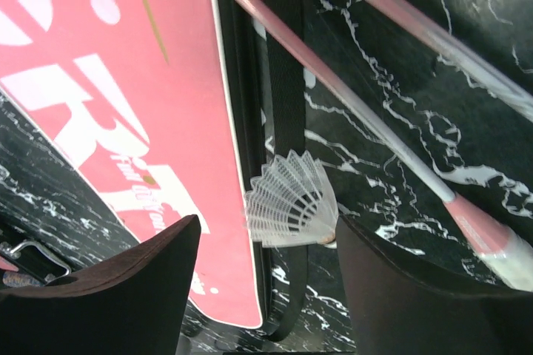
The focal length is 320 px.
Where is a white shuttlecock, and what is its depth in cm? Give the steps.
Position in the image: (290, 197)
Edge pixels: (246, 203), (334, 194)
Span in pixels = sqrt((334 - 246)^2 + (203 - 194)^2) = 88 px
True span: about 5.9 cm
Distance = focal length * true span / span in pixels = 320 * 5.9 / 88 = 21.5 cm
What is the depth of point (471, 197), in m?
0.19
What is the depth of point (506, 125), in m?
0.15
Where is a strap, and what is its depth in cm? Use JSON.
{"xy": [286, 68], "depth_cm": 16.9}
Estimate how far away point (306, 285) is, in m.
0.35
